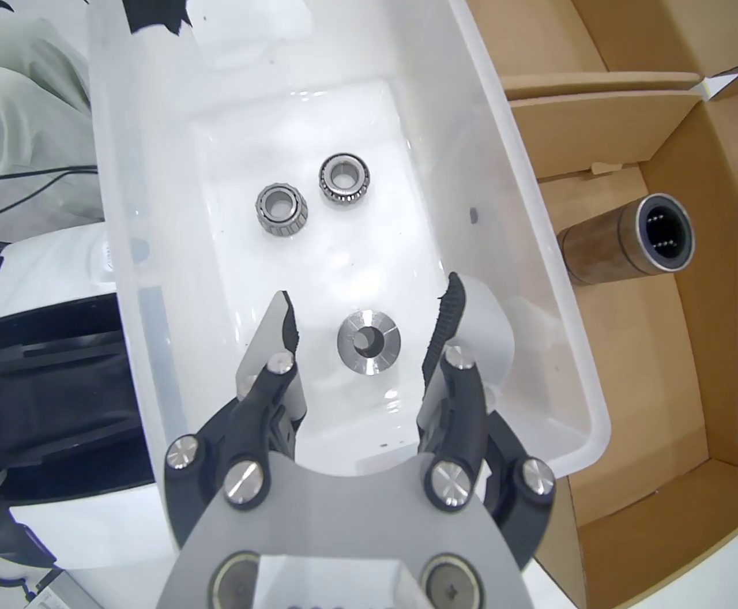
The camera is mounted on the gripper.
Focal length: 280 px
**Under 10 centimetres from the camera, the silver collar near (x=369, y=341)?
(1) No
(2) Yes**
(1)

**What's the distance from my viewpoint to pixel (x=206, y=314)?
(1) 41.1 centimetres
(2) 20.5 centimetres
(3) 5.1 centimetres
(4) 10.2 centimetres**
(2)

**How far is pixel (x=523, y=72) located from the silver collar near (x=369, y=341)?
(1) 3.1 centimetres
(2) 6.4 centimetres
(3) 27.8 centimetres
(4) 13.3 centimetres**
(3)

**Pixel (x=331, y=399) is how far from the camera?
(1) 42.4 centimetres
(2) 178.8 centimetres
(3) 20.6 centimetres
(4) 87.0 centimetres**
(3)

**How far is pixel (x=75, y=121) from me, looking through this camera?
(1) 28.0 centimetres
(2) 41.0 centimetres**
(2)

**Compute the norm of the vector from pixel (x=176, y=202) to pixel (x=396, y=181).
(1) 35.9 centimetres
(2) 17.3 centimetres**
(2)

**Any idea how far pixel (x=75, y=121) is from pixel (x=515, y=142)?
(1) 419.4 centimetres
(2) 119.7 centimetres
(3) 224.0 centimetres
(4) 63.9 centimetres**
(4)

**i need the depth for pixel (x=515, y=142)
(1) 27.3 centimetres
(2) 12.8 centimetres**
(2)

